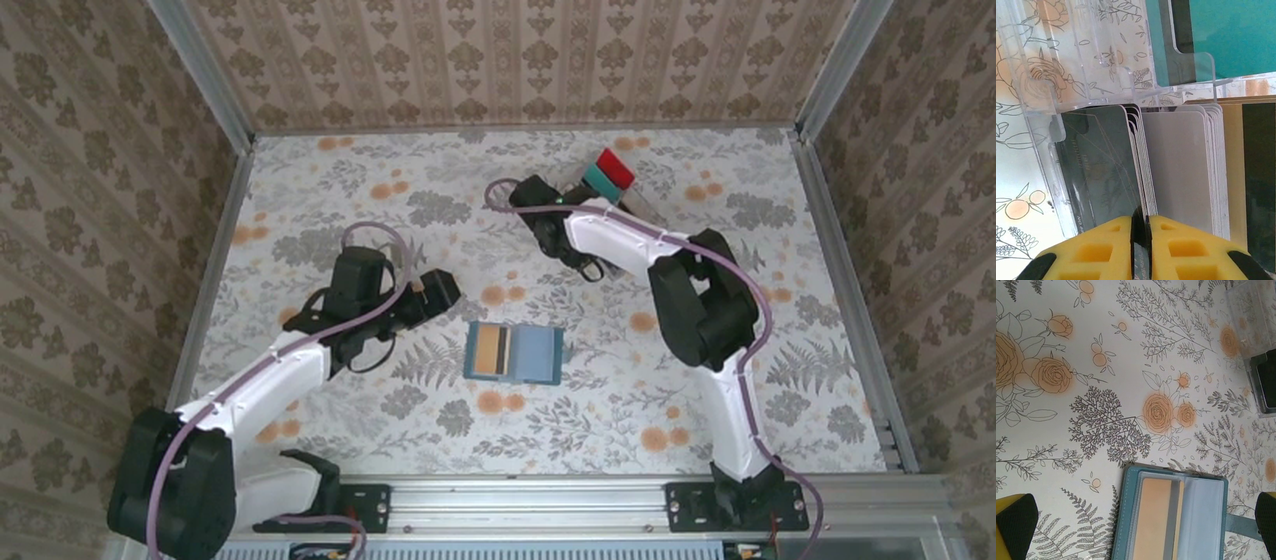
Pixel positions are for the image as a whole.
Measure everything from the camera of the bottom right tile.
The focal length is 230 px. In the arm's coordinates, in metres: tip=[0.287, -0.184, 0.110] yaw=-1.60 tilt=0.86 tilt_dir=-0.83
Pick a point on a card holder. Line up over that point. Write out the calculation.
Card holder: pixel (1210, 513)
Spot straight below the gripper: (1064, 478)
Gap right in the picture: about 0.164 m
Gap up in the picture: about -0.055 m
Picture right, in the arm's axes = (cos(yaw), sin(yaw)) = (cos(-1.60), sin(-1.60)) = (-0.029, -1.000)
Picture up, in the arm's axes = (-sin(yaw), cos(yaw)) = (1.000, -0.029)
Move = gap right * picture right + gap up * picture up = 0.164 * (-0.029, -1.000) + (-0.055) * (1.000, -0.029) = (-0.060, -0.162) m
Target = tip + move = (0.287, -0.184) + (-0.060, -0.162) = (0.227, -0.346) m
Length of the move = sqrt((-0.060)^2 + (-0.162)^2) = 0.173 m
Lined up to begin with (within 0.02 m)? 0.173 >= 0.02, so no
